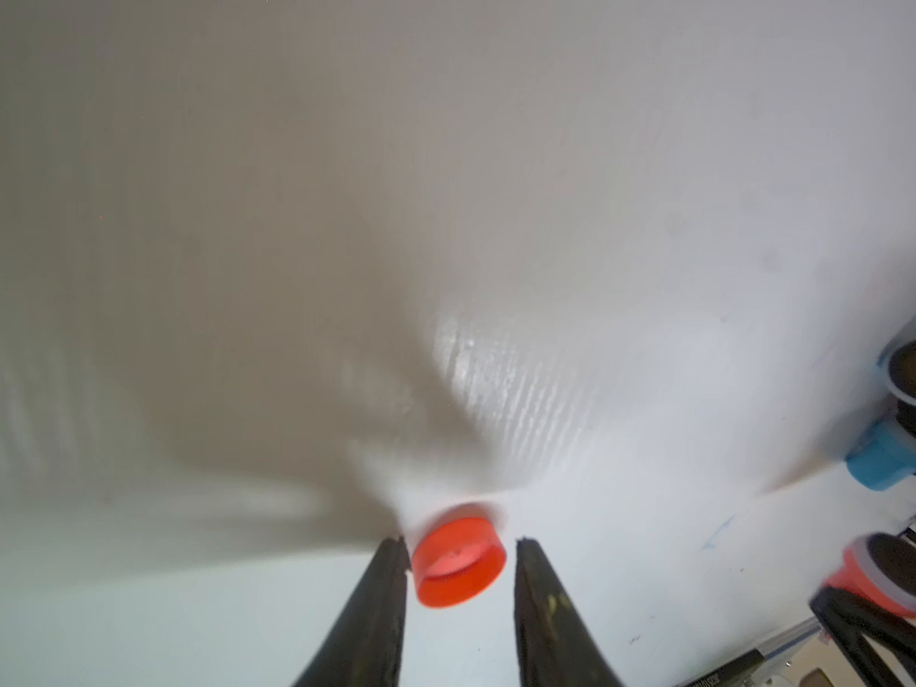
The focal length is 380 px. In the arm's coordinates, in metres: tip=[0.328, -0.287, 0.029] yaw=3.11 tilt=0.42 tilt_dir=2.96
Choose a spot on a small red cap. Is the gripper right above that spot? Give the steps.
Small red cap: at (460, 556)
Going straight down, the gripper lands at: (455, 544)
Gap right in the picture ~ 0.001 m
Gap up in the picture ~ -0.006 m
Picture right, in the arm's axes = (cos(yaw), sin(yaw)) = (cos(3.11), sin(3.11)) = (-1.000, 0.032)
Picture up, in the arm's axes = (-sin(yaw), cos(yaw)) = (-0.032, -1.000)
Move = gap right * picture right + gap up * picture up = 0.001 * (-1.000, 0.032) + (-0.006) * (-0.032, -1.000) = (-0.001, 0.006) m
Goal = tip + move = (0.328, -0.287) + (-0.001, 0.006) = (0.327, -0.281) m
Length of the move = sqrt((-0.001)**2 + 0.006**2) = 0.006 m
Lined up (within 0.02 m)? 0.006 < 0.02, so yes
